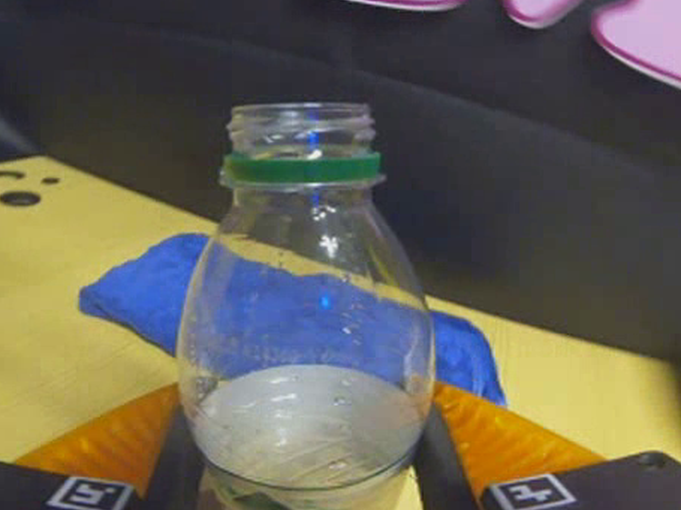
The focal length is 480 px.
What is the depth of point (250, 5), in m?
0.378
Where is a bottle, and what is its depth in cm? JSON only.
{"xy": [307, 371], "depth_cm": 9.7}
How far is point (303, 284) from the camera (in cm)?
9.6
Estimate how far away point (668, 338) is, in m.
0.370
